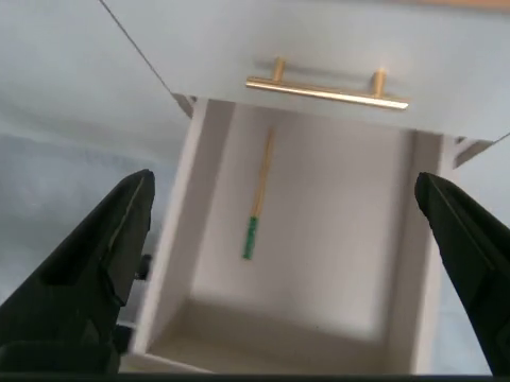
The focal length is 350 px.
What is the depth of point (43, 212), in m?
1.03
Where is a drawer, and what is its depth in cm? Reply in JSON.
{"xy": [337, 233], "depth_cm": 58.5}
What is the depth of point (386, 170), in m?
0.58
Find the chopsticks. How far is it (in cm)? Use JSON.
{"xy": [258, 196], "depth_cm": 59.9}
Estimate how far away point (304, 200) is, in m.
0.60
